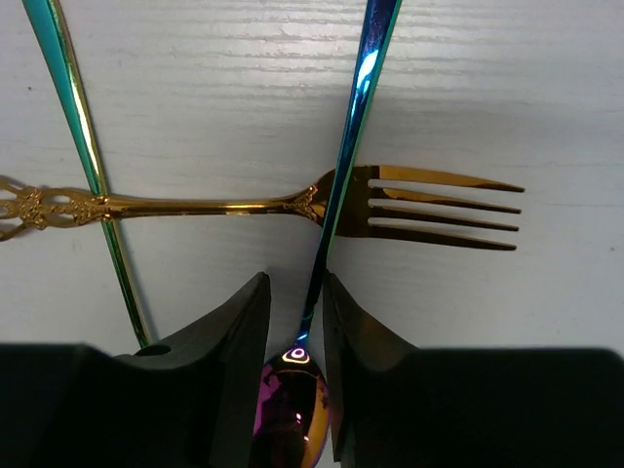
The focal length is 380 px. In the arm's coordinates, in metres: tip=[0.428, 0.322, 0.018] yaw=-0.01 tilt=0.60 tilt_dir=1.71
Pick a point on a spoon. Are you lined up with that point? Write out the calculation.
Spoon: pixel (291, 426)
Spot straight below the gripper: (296, 280)
Gap right in the image ≈ 0.000 m
Gap up in the image ≈ -0.057 m
Image right, in the arm's axes = (cos(yaw), sin(yaw)) = (cos(-0.01), sin(-0.01)) = (1.000, -0.010)
Image up, in the arm's axes = (-sin(yaw), cos(yaw)) = (0.010, 1.000)
Move = gap right * image right + gap up * image up = 0.000 * (1.000, -0.010) + (-0.057) * (0.010, 1.000) = (-0.001, -0.057) m
Goal = tip + move = (0.428, 0.322) + (-0.001, -0.057) = (0.427, 0.265) m
Length of the move = sqrt((-0.001)^2 + (-0.057)^2) = 0.057 m
Lined up (within 0.02 m)? 0.057 >= 0.02, so no
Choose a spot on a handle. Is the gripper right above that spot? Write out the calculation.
Handle: pixel (371, 60)
Spot straight below the gripper: (296, 280)
Gap right in the image ≈ 0.025 m
Gap up in the image ≈ 0.078 m
Image right, in the arm's axes = (cos(yaw), sin(yaw)) = (cos(-0.01), sin(-0.01)) = (1.000, -0.010)
Image up, in the arm's axes = (-sin(yaw), cos(yaw)) = (0.010, 1.000)
Move = gap right * image right + gap up * image up = 0.025 * (1.000, -0.010) + 0.078 * (0.010, 1.000) = (0.026, 0.078) m
Goal = tip + move = (0.428, 0.322) + (0.026, 0.078) = (0.454, 0.400) m
Length of the move = sqrt(0.026^2 + 0.078^2) = 0.082 m
Lined up (within 0.02 m)? 0.082 >= 0.02, so no
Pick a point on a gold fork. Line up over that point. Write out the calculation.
Gold fork: pixel (40, 209)
Spot straight below the gripper: (296, 280)
Gap right in the image ≈ -0.099 m
Gap up in the image ≈ 0.027 m
Image right, in the arm's axes = (cos(yaw), sin(yaw)) = (cos(-0.01), sin(-0.01)) = (1.000, -0.010)
Image up, in the arm's axes = (-sin(yaw), cos(yaw)) = (0.010, 1.000)
Move = gap right * image right + gap up * image up = -0.099 * (1.000, -0.010) + 0.027 * (0.010, 1.000) = (-0.099, 0.028) m
Goal = tip + move = (0.428, 0.322) + (-0.099, 0.028) = (0.329, 0.350) m
Length of the move = sqrt((-0.099)^2 + 0.028^2) = 0.103 m
Lined up before the move (within 0.02 m)? 0.103 >= 0.02, so no
